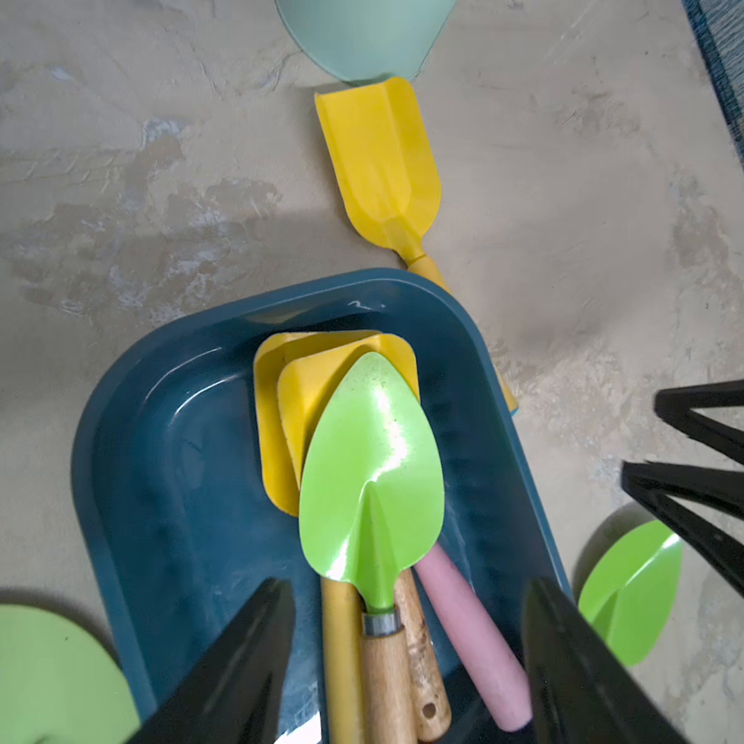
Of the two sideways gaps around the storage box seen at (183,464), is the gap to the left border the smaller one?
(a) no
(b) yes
b

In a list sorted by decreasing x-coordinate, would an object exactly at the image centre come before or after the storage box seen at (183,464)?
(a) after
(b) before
b

